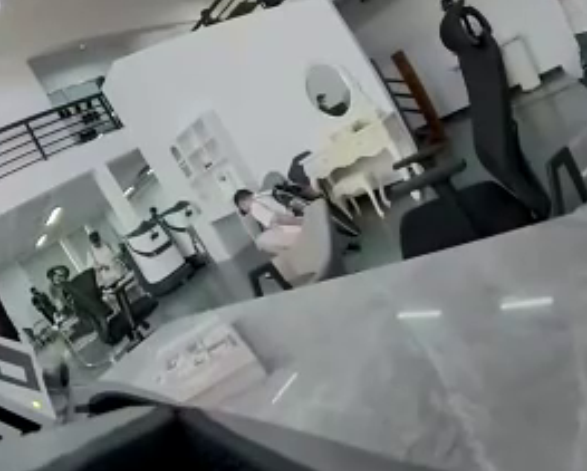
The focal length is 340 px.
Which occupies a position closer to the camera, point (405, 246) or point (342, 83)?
point (405, 246)

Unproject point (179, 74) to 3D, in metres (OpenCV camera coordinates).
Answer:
(-1.488, -2.310, 4.317)

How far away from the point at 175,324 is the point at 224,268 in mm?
3816

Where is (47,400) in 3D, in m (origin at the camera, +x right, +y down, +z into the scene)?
(-0.139, 0.102, 0.150)

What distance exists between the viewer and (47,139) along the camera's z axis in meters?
4.54

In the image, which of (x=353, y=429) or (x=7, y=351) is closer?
(x=7, y=351)

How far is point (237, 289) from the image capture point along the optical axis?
3.74 metres

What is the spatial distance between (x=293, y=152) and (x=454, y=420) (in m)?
4.00

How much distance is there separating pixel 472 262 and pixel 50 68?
7.48m

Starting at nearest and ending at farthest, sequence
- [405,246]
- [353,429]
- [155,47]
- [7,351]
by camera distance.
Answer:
1. [7,351]
2. [353,429]
3. [405,246]
4. [155,47]

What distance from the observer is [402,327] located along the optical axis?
48.4cm

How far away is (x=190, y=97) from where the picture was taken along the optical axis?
4421 millimetres

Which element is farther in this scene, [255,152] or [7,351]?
[255,152]

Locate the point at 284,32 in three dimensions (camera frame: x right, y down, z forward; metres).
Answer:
(0.013, -2.210, 3.459)

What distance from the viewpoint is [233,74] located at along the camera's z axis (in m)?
3.98

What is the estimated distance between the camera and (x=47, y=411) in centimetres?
14.0

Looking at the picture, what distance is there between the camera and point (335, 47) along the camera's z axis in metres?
3.34

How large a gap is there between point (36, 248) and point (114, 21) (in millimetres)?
5304

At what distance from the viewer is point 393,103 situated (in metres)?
3.43

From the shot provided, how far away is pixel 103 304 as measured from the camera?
3.04 metres

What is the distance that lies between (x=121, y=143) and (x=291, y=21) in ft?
12.13

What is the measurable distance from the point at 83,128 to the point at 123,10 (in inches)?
127.13

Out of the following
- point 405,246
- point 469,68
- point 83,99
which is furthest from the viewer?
point 83,99
